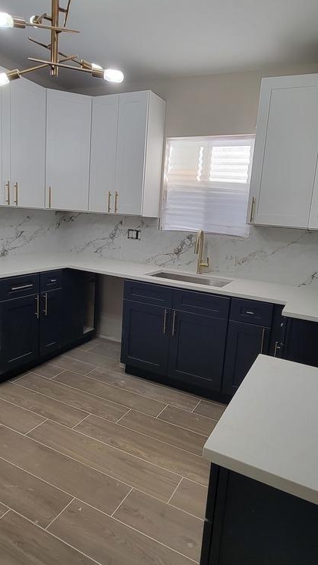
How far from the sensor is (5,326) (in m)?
2.67

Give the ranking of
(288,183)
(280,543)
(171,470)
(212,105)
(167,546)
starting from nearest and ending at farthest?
(280,543), (167,546), (171,470), (288,183), (212,105)

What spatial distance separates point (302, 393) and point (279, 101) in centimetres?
215

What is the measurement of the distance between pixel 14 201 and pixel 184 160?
1567mm

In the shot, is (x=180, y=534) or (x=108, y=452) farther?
(x=108, y=452)

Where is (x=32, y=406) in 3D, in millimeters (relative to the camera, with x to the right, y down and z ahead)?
(-905, 889, 2499)

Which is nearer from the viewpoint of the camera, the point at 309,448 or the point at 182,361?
the point at 309,448

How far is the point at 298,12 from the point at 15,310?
9.16 ft

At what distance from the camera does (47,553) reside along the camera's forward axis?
4.85ft

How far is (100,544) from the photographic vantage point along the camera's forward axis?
1522 millimetres

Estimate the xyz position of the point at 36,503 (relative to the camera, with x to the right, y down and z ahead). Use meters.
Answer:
(-0.59, 1.08, 1.71)

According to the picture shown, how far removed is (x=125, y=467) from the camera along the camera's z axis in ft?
6.45

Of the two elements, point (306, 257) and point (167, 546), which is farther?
point (306, 257)

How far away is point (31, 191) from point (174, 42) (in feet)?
5.54

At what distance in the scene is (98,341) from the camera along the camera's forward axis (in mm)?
3772

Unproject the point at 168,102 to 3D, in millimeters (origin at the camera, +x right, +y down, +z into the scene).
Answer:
(91, -1699, 3147)

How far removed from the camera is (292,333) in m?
2.07

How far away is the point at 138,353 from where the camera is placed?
9.69 feet

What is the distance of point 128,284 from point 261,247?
3.92ft

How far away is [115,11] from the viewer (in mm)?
2117

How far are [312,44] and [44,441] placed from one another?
3174 mm

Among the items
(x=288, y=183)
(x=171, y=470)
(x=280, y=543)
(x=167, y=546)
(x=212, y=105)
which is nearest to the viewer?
(x=280, y=543)

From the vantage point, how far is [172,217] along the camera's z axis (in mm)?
3290
